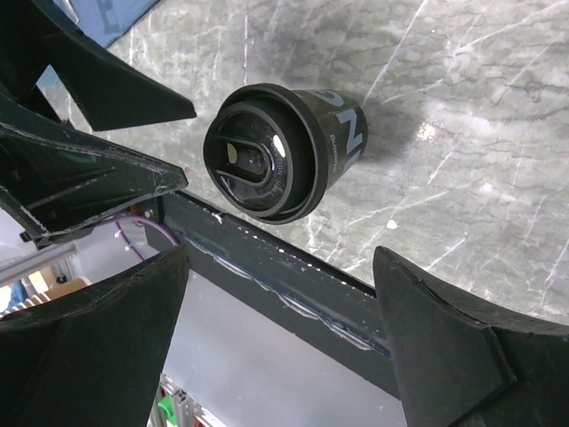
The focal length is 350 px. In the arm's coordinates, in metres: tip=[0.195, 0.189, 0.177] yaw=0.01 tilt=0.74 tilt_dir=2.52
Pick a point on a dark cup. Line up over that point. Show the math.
Dark cup: at (279, 144)
Going straight down, the gripper lands at: (415, 157)
Gap right in the picture ~ -0.041 m
Gap up in the picture ~ 0.029 m
Picture right, in the arm's axes = (cos(yaw), sin(yaw)) = (cos(0.01), sin(0.01)) = (1.000, 0.010)
Picture up, in the arm's axes = (-sin(yaw), cos(yaw)) = (-0.010, 1.000)
Move = gap right * picture right + gap up * picture up = -0.041 * (1.000, 0.010) + 0.029 * (-0.010, 1.000) = (-0.041, 0.029) m
New position = tip + move = (0.195, 0.189) + (-0.041, 0.029) = (0.154, 0.218) m
Length of the move = sqrt((-0.041)**2 + 0.029**2) = 0.050 m
Lined up already (within 0.02 m)? 0.050 >= 0.02, so no
